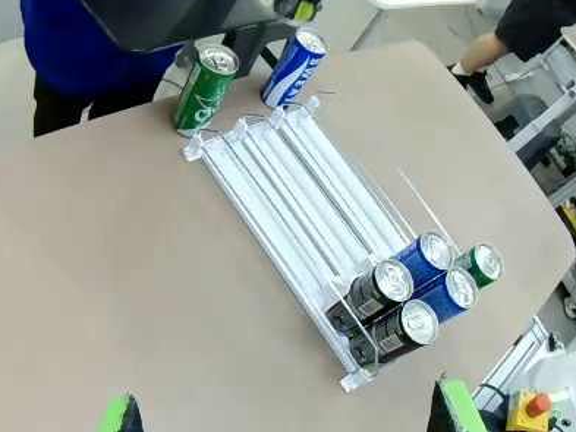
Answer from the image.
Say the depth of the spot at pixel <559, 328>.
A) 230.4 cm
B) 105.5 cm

A

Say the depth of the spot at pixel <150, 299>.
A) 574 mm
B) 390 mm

A

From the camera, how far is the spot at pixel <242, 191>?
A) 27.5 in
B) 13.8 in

A

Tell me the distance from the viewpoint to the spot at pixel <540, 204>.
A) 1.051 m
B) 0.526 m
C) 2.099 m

A

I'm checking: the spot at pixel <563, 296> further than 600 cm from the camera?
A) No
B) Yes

A

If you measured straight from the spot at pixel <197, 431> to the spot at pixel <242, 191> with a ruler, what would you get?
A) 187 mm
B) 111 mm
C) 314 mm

C

